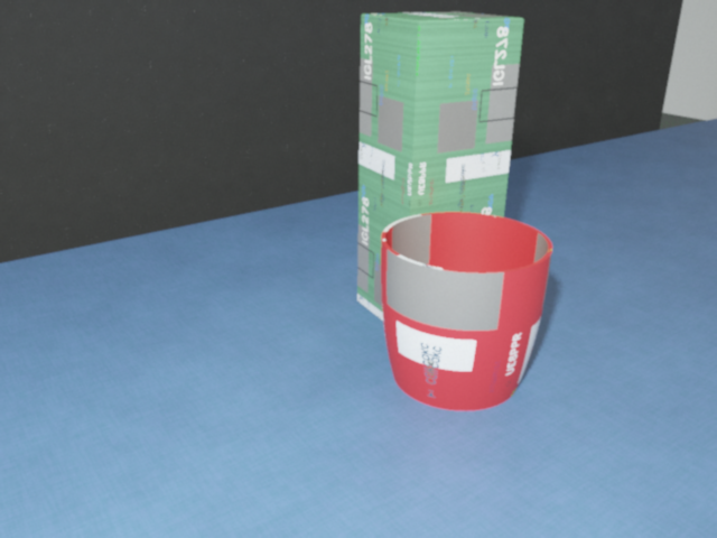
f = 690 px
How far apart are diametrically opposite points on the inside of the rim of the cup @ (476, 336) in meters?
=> 0.085 metres
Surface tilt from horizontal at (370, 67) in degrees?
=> 90°
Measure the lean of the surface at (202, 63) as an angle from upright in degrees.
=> 0°
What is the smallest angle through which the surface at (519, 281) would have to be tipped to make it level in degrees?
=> 90°
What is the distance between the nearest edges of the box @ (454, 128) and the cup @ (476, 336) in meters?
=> 0.005 metres
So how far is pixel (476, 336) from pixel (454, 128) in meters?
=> 0.127 metres
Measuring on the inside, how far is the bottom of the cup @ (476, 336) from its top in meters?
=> 0.080 metres
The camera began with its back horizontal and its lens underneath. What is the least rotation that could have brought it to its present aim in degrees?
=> 67°
